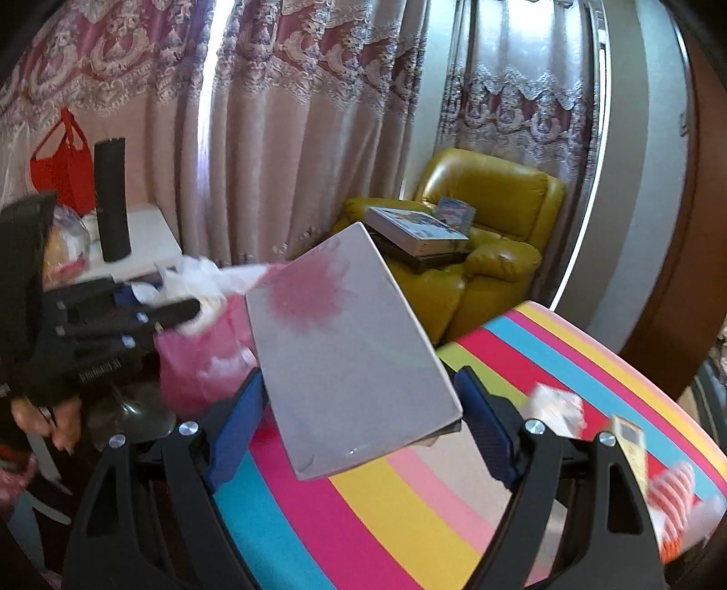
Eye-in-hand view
- After a horizontal flip of the picture, which one should I tell a viewer is the leftmost, the pink blot at (306, 291) or the crumpled wrapper at (557, 404)?
- the crumpled wrapper
- If a robot cleared objects in order of distance from the camera, nearest first, would the pink blot at (306, 291) be cleared before the tissue at (200, 282)?
- yes
- If the crumpled wrapper at (557, 404) were shoved straight toward the pink blot at (306, 291), which way would it slide in the camera's view, right or left?
- left
